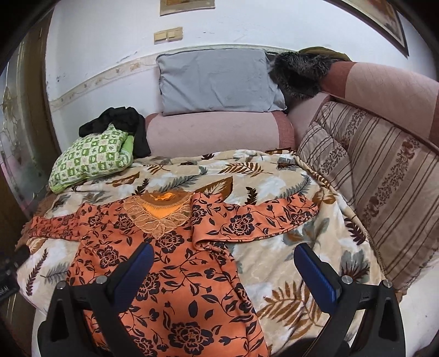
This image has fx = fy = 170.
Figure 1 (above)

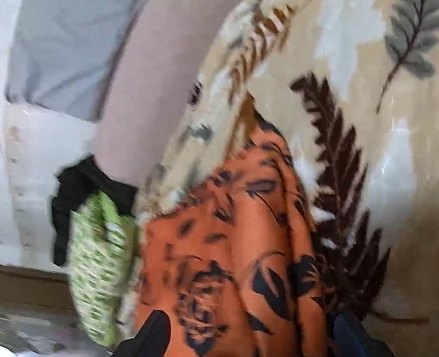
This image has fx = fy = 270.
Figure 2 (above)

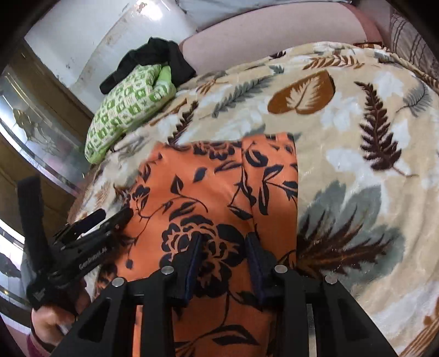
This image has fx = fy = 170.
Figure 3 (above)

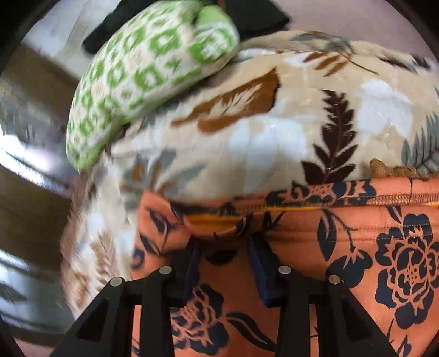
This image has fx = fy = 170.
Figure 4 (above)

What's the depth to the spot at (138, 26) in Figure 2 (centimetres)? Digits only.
47.2
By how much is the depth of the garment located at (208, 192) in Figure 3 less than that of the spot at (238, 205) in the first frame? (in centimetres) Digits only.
33.1
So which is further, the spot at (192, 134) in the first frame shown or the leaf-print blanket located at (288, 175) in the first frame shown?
spot at (192, 134) in the first frame shown
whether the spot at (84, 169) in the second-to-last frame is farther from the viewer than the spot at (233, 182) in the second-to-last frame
yes
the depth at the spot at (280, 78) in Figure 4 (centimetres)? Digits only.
15.7
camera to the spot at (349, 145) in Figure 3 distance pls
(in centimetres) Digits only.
16.0
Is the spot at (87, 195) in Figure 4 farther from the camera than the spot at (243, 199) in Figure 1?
no
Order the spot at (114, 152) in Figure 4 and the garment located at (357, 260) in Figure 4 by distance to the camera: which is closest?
garment located at (357, 260) in Figure 4
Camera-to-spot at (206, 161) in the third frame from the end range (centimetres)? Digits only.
37.5
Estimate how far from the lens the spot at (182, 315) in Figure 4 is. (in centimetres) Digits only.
9.4
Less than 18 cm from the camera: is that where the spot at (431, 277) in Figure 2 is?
yes
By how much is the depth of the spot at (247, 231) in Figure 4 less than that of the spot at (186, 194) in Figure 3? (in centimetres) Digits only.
6.1
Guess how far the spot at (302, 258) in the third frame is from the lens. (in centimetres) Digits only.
13.3
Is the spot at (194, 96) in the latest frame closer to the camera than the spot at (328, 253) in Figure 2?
no
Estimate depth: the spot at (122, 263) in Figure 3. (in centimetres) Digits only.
13.8
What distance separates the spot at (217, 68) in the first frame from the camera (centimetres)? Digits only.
68.5
